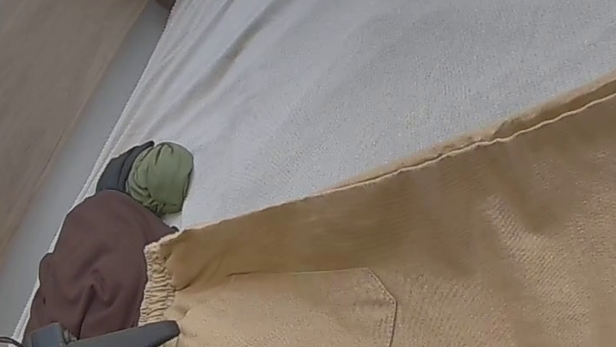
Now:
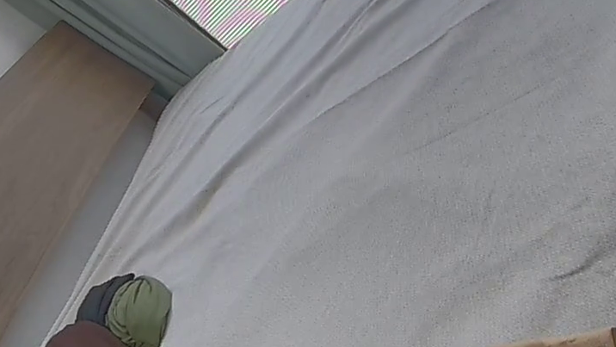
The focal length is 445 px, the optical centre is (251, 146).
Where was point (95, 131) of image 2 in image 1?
[109, 18]
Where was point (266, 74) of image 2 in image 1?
out of view
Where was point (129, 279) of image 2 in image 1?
[149, 146]
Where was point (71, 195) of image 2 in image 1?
[86, 81]
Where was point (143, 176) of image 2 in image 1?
[159, 59]
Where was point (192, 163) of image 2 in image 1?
[211, 36]
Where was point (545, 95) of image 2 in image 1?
out of view
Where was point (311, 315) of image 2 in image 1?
[346, 146]
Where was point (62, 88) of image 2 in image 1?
out of view
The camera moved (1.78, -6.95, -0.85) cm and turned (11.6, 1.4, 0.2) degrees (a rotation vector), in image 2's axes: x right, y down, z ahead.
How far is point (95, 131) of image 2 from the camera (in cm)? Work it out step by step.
Same point in image 1: (109, 18)
Lens distortion: too large to triangulate
Depth by eye ~ 128.5 cm
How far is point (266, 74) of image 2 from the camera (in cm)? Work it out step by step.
Same point in image 1: out of view, so can't triangulate
Depth by eye ~ 86.7 cm
